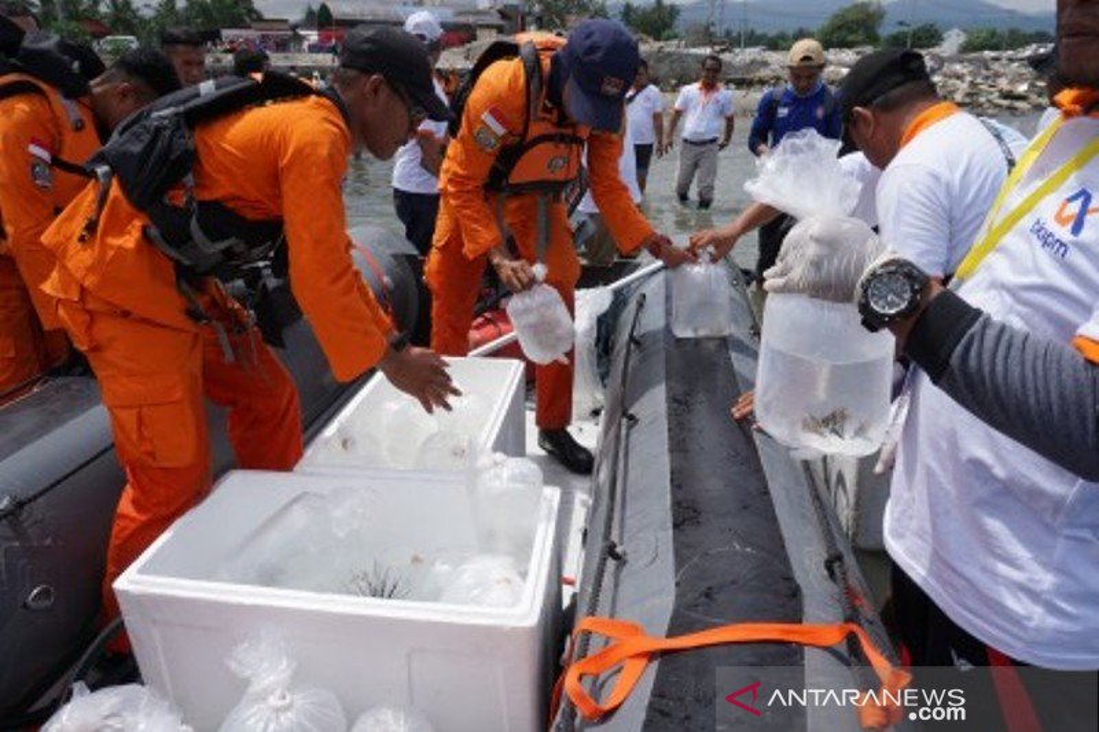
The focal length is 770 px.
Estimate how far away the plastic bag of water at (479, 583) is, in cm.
169.0
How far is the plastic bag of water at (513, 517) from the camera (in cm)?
188.6
